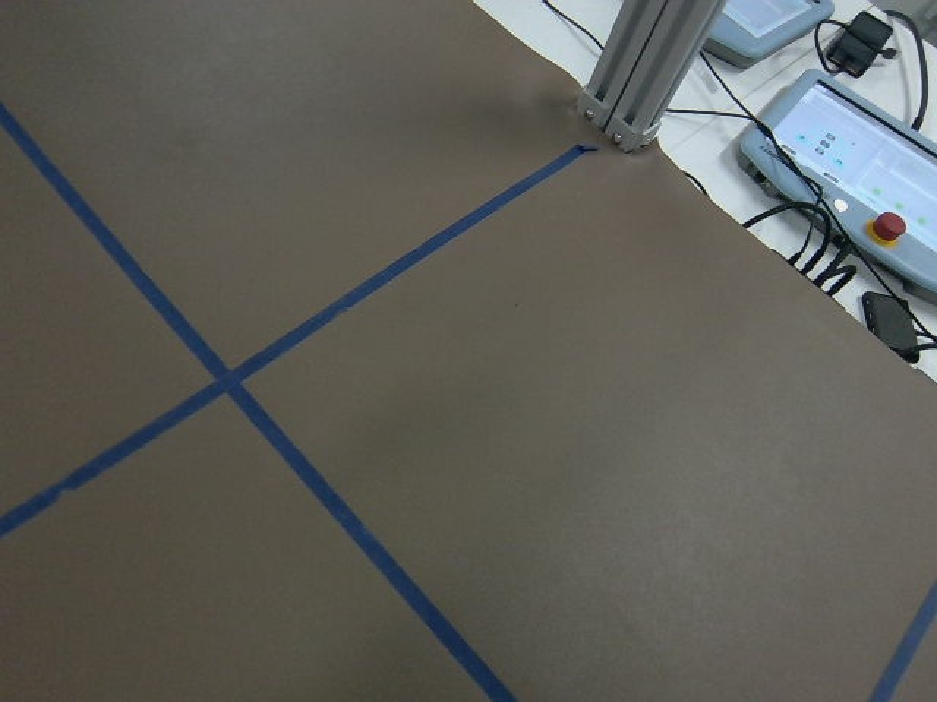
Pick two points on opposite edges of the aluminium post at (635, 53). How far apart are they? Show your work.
True span: about 6.6 cm
Endpoints: (608, 39), (683, 79)
Span in the image = sqrt((683 - 608)^2 + (79 - 39)^2) = 85 px
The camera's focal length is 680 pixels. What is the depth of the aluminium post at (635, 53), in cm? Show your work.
Distance = focal length * true span / span in the image = 680 * 6.6 / 85 = 52.8 cm
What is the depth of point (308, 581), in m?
0.363
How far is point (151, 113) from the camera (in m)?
0.499
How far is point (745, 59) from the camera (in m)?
0.839
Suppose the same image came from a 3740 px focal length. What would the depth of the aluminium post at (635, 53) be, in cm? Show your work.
Distance = focal length * true span / span in the image = 3740 * 6.6 / 85 = 290.4 cm
